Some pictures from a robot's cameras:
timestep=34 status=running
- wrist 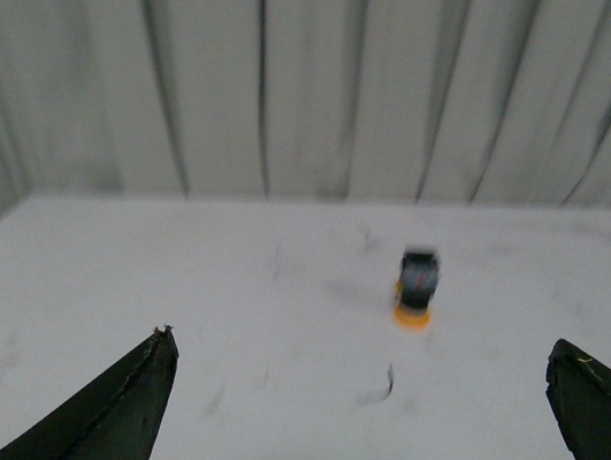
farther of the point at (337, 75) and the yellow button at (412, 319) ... the point at (337, 75)
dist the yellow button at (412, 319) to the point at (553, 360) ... 376 millimeters
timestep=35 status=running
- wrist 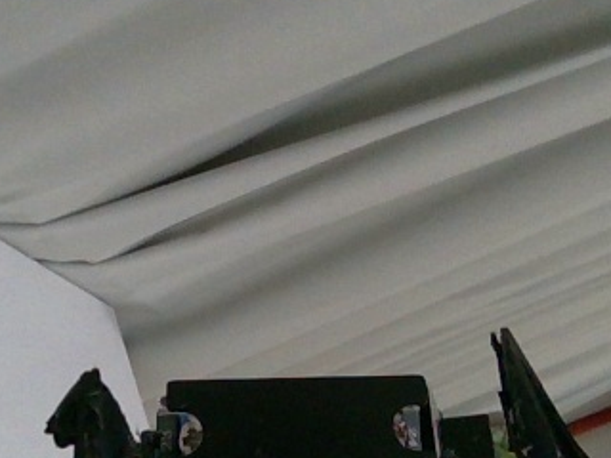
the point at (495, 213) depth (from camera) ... 1008 millimeters
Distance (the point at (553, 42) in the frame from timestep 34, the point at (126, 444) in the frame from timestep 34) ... 619 millimeters
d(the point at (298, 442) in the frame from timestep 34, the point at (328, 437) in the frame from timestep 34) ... 24 millimeters
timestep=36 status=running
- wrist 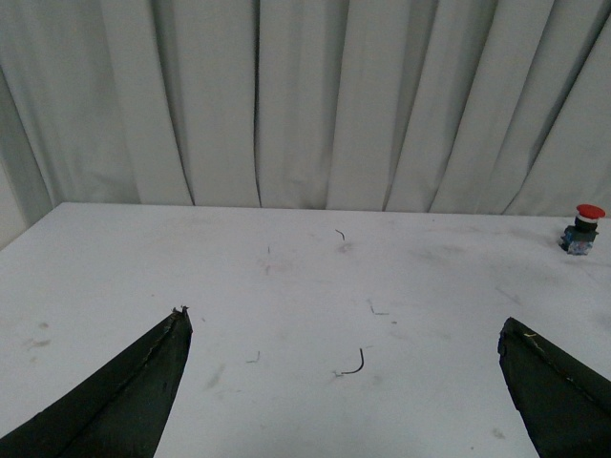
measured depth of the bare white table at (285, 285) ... 518 millimeters
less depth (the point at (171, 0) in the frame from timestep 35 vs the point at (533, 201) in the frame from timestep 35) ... the point at (171, 0) in the frame from timestep 35
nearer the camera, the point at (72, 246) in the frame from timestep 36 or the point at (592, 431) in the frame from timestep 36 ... the point at (592, 431) in the frame from timestep 36
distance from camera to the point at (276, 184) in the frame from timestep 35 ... 814 millimeters
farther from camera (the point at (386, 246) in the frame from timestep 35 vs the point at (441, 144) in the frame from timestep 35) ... the point at (386, 246) in the frame from timestep 35
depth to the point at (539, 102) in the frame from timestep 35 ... 790 millimeters
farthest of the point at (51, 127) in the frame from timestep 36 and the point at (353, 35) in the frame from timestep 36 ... the point at (51, 127) in the frame from timestep 36
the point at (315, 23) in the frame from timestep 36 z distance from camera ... 512 millimeters
